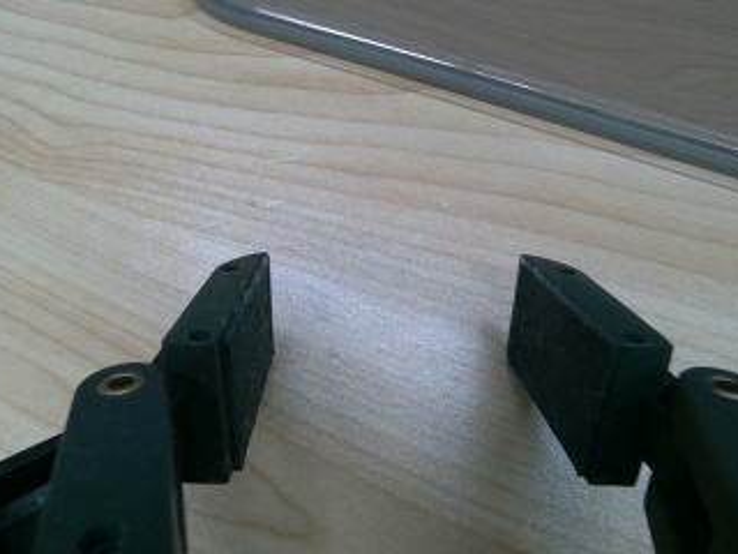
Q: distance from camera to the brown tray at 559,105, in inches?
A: 5.7 in
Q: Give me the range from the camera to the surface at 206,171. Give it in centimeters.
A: 13.1 cm
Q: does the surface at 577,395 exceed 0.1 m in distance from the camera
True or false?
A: false
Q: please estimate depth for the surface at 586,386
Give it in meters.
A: 0.068 m
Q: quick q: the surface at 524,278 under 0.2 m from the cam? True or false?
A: true
